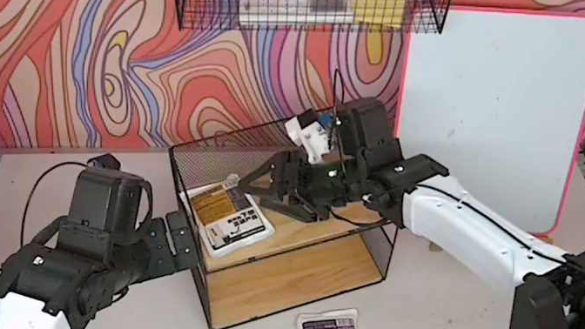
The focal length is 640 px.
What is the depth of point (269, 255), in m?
0.882
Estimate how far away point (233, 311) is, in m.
0.997
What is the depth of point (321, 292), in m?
1.023
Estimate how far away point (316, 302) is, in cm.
101.7
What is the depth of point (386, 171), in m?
0.731
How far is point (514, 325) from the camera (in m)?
0.578
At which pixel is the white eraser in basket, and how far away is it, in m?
(311, 8), 0.844 m
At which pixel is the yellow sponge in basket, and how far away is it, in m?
(393, 5), 0.926 m
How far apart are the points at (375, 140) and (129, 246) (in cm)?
31.6
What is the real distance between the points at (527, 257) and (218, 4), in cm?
67.1
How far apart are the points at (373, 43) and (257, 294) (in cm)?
47.5
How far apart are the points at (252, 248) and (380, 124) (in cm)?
24.9
